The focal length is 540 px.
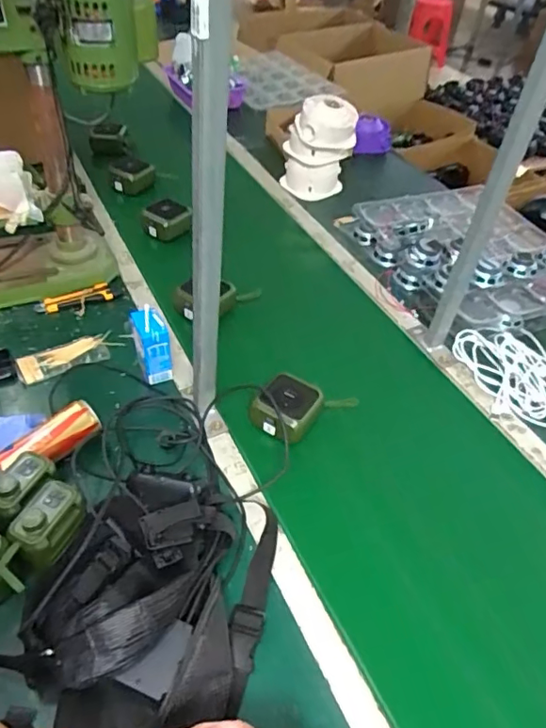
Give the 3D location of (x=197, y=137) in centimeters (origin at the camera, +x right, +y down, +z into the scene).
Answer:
(-7.5, -22.0, 53.0)

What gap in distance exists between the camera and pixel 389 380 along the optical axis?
3.568 ft

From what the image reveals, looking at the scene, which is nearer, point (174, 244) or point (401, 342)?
point (401, 342)

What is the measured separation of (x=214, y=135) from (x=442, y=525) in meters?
0.818

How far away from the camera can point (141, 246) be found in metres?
1.205

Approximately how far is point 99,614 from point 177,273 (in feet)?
2.754

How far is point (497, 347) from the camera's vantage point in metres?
0.977

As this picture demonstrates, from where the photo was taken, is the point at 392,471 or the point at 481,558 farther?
the point at 392,471

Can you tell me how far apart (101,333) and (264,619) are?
57.5 centimetres

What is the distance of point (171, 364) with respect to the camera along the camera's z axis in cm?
87.2

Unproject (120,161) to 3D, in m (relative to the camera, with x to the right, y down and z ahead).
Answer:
(-0.391, -0.513, 1.367)

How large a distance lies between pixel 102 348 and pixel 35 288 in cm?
20.1

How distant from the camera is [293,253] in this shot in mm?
1232

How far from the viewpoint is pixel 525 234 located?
123.7 centimetres

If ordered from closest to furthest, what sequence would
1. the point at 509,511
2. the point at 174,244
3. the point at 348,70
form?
the point at 509,511 → the point at 174,244 → the point at 348,70

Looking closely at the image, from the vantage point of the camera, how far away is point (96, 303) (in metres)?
1.015

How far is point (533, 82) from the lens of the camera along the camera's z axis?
68.1 centimetres

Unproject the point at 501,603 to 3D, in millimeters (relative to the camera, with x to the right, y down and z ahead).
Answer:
(390, 411, 929)

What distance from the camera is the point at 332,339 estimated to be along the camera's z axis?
1126 mm

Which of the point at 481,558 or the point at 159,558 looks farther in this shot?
the point at 481,558

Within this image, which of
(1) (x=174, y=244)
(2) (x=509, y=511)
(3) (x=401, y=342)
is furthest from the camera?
(1) (x=174, y=244)

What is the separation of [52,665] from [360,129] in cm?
147.2

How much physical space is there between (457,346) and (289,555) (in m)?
0.496
